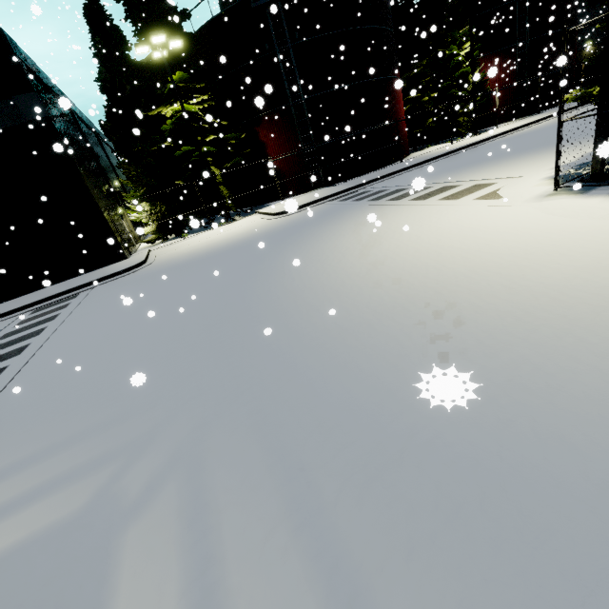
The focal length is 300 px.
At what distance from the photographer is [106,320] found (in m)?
8.76

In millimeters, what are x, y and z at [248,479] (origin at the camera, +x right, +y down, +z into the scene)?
(-511, 1604, 2797)

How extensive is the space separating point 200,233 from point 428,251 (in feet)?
55.7

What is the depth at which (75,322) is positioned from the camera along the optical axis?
9531mm

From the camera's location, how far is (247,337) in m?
5.29

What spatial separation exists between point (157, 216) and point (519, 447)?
24.1 meters

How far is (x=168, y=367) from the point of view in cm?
512

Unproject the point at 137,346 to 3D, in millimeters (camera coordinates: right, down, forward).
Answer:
(-3471, 880, 6328)

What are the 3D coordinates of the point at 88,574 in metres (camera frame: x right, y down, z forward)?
(-1.73, 2.16, 2.44)

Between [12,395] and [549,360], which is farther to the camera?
[12,395]

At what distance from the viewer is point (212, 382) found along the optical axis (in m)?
4.37

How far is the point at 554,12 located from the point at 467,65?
882 centimetres

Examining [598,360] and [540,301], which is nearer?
[598,360]

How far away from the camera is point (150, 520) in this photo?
8.89 feet

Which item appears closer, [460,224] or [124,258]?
[460,224]

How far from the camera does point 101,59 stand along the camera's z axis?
2078 centimetres

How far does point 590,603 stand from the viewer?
1580mm

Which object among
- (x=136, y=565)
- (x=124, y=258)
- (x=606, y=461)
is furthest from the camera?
(x=124, y=258)

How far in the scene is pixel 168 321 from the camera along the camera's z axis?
23.5ft

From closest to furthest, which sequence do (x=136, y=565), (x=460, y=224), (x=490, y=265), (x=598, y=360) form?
(x=136, y=565) < (x=598, y=360) < (x=490, y=265) < (x=460, y=224)

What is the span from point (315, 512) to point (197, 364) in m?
3.21

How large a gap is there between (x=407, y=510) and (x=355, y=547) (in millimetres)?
447

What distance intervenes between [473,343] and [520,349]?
448 millimetres
